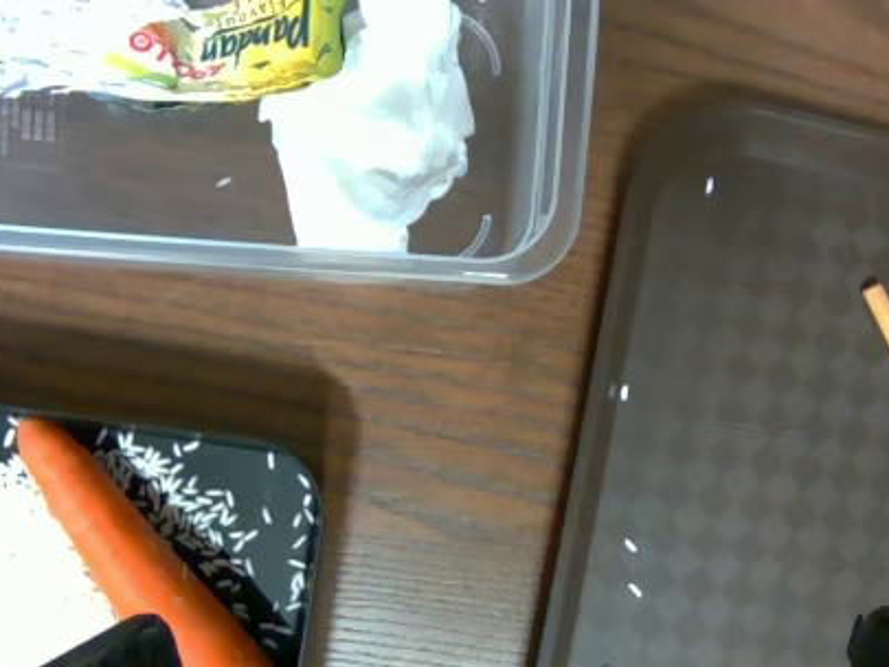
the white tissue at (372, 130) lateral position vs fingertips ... Left: 0.050 m
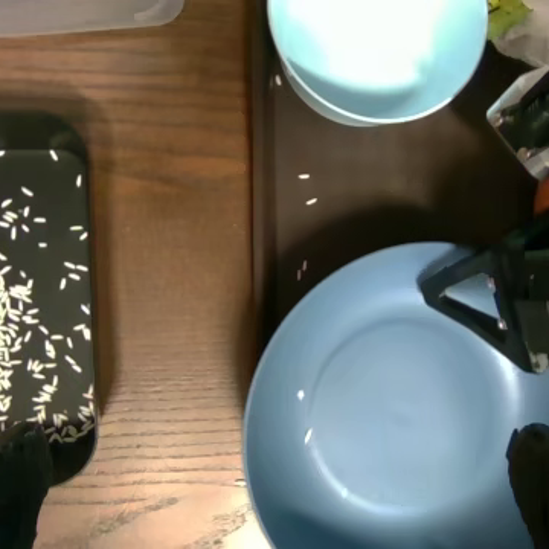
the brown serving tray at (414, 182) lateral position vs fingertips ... Right: 0.080 m
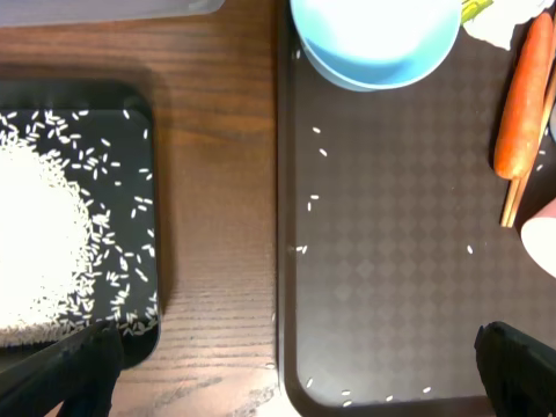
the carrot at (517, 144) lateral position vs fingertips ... Right: 0.166 m
